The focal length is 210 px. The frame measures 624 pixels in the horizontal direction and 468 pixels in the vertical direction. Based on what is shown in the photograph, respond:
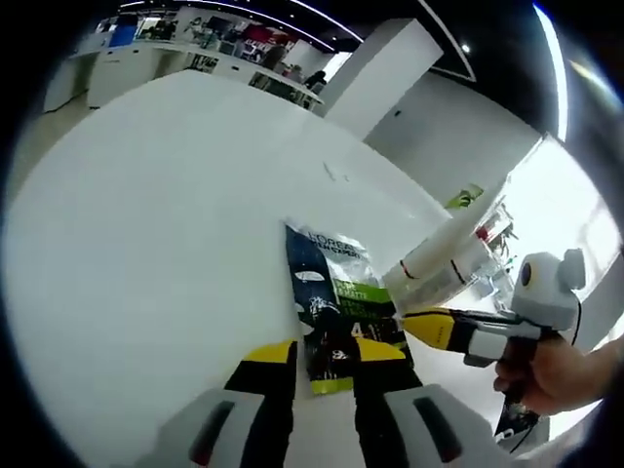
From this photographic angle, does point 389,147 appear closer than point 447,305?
No

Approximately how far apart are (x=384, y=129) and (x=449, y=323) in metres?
3.628

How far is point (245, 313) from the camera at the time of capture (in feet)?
0.398

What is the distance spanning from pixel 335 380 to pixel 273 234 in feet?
0.428

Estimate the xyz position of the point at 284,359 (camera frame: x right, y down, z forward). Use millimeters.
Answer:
(-18, 55, 89)

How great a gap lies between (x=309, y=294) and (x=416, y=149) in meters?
3.107

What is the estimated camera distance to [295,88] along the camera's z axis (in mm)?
1662

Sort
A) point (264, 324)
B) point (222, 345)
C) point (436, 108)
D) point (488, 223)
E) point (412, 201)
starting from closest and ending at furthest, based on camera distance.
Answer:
point (222, 345)
point (264, 324)
point (488, 223)
point (412, 201)
point (436, 108)

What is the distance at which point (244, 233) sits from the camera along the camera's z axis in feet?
0.528

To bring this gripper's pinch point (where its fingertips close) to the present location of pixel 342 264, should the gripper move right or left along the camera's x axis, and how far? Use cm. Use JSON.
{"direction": "right", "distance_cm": 2.4}

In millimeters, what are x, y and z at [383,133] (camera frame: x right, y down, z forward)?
(1051, -1929, 2977)

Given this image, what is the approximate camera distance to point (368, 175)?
0.510m

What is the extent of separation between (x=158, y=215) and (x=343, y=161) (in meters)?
0.432

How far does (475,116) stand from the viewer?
1.790 meters

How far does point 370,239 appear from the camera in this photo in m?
0.282

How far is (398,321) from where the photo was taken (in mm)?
186

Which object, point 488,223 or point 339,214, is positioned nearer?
point 488,223

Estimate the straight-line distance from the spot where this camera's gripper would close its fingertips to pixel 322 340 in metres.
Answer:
0.018

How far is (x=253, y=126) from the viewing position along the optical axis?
1.037ft

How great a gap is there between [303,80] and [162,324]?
454.8 centimetres

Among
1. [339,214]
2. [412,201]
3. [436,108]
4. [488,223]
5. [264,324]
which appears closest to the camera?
[264,324]

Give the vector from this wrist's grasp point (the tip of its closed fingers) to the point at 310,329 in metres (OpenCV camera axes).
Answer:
(-0.005, 0.007, 0.013)

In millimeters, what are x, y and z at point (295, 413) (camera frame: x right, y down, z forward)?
(-15, 100, 94)

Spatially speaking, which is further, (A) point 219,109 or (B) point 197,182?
(A) point 219,109

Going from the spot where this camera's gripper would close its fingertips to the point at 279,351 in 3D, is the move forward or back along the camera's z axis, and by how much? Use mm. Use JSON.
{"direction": "back", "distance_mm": 29}

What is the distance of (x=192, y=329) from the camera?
0.094m

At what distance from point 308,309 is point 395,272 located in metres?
0.120
